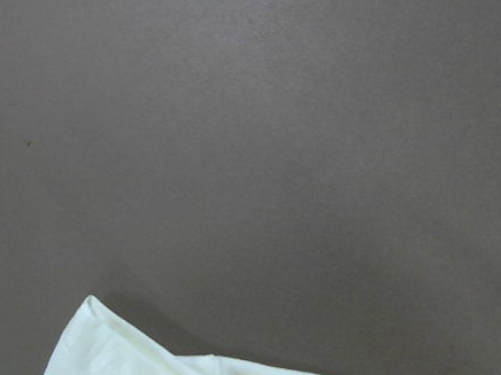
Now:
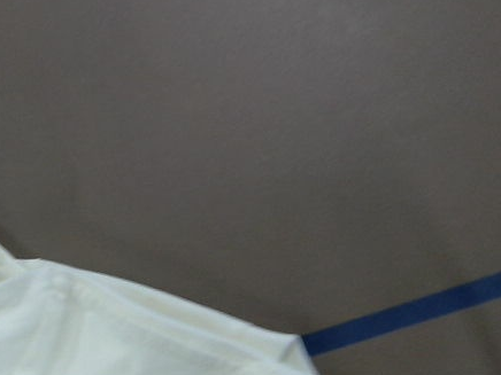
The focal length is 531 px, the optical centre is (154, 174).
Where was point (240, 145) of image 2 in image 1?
[388, 95]
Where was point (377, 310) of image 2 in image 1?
out of view
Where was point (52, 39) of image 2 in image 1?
[85, 57]
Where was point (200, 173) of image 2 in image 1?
[348, 149]
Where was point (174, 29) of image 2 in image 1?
out of view
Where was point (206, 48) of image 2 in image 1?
out of view
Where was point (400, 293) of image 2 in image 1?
out of view
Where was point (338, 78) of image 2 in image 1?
out of view
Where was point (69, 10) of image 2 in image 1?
[95, 17]
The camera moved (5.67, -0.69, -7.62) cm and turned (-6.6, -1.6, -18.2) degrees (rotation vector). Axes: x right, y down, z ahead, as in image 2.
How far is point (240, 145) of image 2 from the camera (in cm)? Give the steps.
Match in image 1: (388, 95)
Lens distortion: small
With the camera's turn undone = (388, 95) rotated by (6.6, 1.6, 18.2) degrees = (433, 113)
Disparity in x = 433 - 240 = 193 px
Pixels from centre = 433 - 154 = 279 px
Depth = (focal length * move right - pixels from centre * move ahead) / disparity = (531 * 5.67 - 279 * (-7.62)) / 193 = (3010.77 - (-2125.98)) / 193 = 5136.75 / 193 = 26.6 cm
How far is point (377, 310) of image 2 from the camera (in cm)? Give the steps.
Match in image 1: out of view, so can't triangulate
Depth by eye ≈ 23.6 cm
